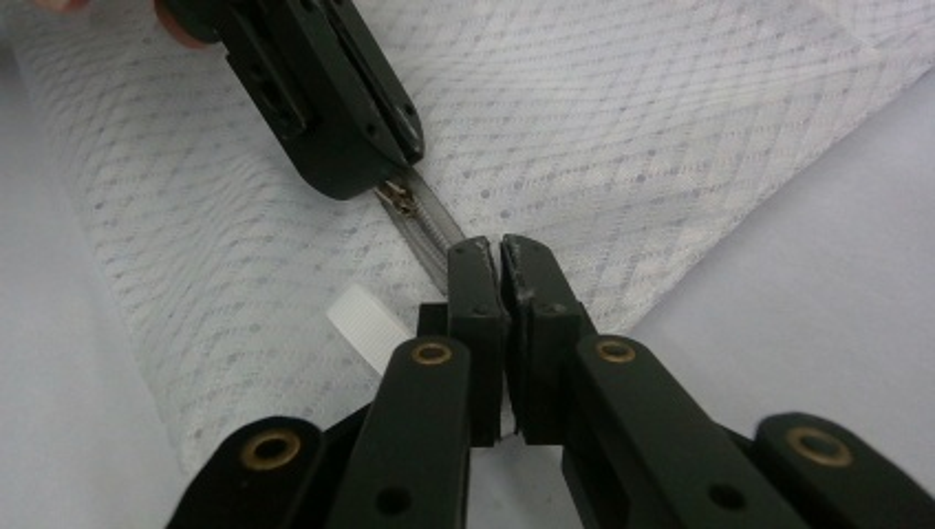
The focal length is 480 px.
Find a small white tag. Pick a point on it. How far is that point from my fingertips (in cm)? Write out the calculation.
Where the fingertips would meet: pixel (504, 292), depth ≈ 11.2 cm
Small white tag: pixel (364, 322), depth ≈ 9.8 cm
Forward = object depth - fingertip depth = 9.8 - 11.2 = -1.4 cm
Right of the fingertips ≈ -3.0 cm
Down from the fingertips ≈ 0.5 cm
Total distance = √(forward² + right² + down²) = √((-1.4)² + (-3.0)² + 0.5²) = 3.3 cm
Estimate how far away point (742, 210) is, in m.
0.119
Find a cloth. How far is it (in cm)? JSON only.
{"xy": [625, 115], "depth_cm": 13.7}
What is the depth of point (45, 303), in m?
0.133
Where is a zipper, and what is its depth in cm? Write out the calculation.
Location: (420, 217)
Edge pixels: (408, 242), (449, 215)
Apparent size = √((449 - 408)² + (242 - 215)²) = 49 px
True size ≈ 1.3 cm
Depth = focal length × true size / apparent size = 480 × 1.3 / 49 = 12.7 cm
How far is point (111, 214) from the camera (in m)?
0.139
